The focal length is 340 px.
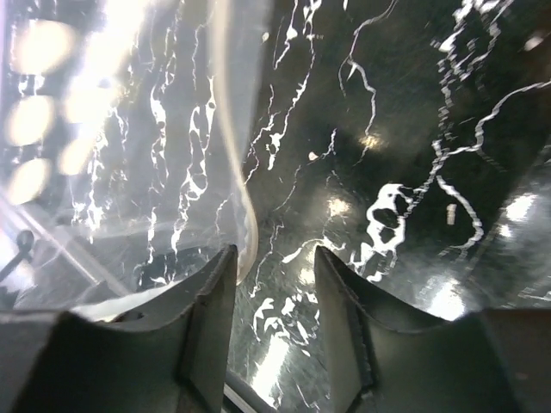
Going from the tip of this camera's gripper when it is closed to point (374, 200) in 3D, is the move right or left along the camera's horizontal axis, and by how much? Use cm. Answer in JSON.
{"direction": "right", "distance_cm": 6.0}

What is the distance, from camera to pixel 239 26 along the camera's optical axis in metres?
0.243

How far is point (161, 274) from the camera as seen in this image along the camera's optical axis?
0.323 metres

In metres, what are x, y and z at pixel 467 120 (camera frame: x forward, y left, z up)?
(0.175, -0.099, 0.047)

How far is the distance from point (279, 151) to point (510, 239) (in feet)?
0.482

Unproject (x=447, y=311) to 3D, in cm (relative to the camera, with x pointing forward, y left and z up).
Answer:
(19.2, -9.6, -5.8)

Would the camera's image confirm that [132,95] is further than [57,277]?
No

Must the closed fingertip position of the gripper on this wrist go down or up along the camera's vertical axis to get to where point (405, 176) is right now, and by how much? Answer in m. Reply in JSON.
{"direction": "up", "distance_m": 0.039}

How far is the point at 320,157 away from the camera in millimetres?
222

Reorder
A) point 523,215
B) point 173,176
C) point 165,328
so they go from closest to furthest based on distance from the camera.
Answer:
point 165,328, point 523,215, point 173,176

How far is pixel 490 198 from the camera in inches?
6.86

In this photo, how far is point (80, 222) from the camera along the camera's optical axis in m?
0.390

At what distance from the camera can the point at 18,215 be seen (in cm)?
47.3

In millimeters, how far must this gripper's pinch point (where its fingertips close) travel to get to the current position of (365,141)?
99

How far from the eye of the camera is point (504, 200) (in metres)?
0.171

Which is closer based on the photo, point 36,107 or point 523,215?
point 523,215

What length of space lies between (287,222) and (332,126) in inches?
2.87

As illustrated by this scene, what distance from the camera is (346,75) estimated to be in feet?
0.676

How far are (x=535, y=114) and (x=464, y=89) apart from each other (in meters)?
0.035

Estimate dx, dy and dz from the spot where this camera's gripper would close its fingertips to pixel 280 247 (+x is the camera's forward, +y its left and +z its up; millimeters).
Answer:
(98, -3, -8)

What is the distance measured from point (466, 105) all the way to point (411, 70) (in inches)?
1.39

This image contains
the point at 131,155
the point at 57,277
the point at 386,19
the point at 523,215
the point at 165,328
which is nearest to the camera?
the point at 165,328

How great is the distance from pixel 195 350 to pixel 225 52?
23.5 cm

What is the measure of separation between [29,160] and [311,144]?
0.413 m

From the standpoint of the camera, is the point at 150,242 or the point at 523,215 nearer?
the point at 523,215

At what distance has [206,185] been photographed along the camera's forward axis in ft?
0.914

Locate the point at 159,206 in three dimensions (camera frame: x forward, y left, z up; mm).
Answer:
(312, 111, 3)
